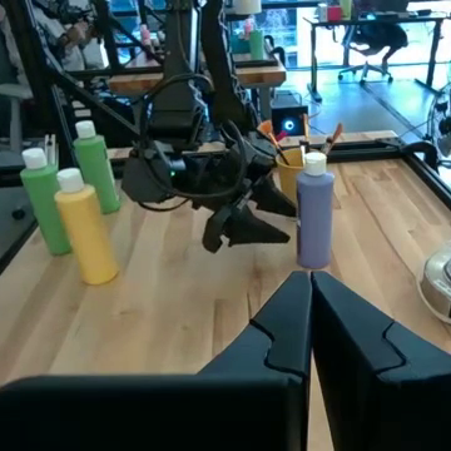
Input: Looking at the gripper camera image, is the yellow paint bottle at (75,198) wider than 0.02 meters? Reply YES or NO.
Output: YES
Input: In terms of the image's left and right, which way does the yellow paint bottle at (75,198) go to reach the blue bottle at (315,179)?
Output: right
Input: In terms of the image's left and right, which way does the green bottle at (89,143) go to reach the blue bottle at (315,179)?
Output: right
